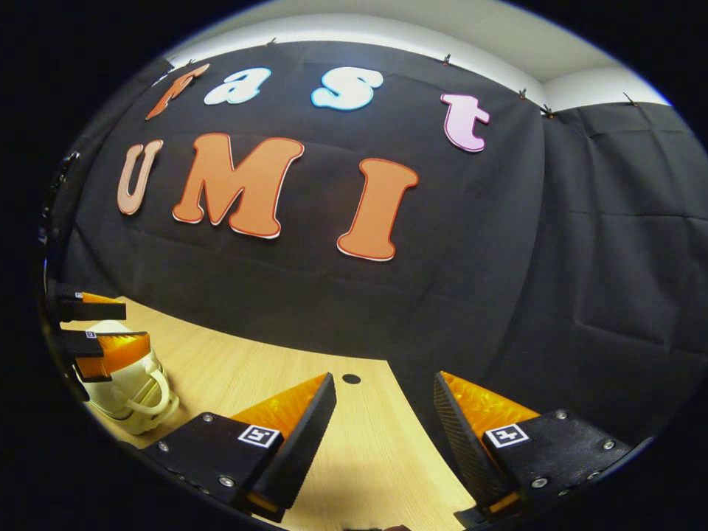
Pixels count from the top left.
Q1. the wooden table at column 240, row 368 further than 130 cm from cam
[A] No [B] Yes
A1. A

